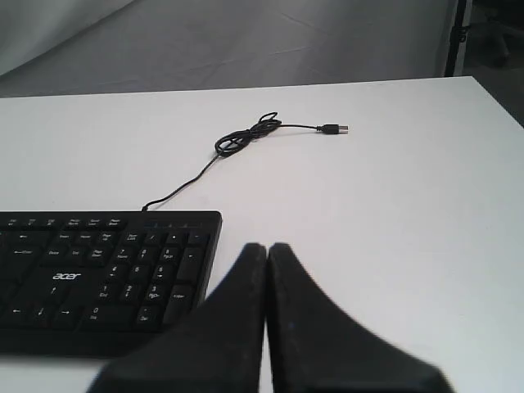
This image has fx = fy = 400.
How far is it from the fingertips to the keyboard seen at (106, 273)?
The keyboard seen at (106, 273) is located 233 mm from the end effector's fingertips.
